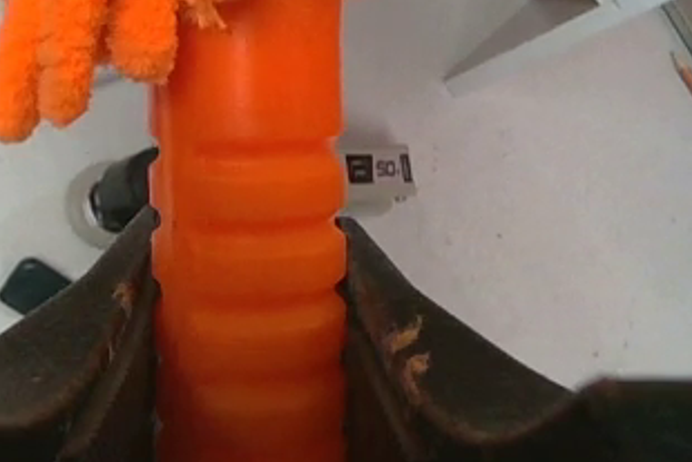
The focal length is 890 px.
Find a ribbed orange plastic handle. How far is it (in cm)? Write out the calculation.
Pixel: (251, 251)
Edges: (159, 315), (342, 311)
Size in pixels = √((342 - 159)² + (315 - 311)²) = 183 px
Real size ≈ 2.2 cm
Depth = focal length · real size / size in pixels = 890 · 2.2 / 183 = 10.7 cm
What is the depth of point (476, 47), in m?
0.477
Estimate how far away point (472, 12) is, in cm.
48.4
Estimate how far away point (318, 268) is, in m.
0.106
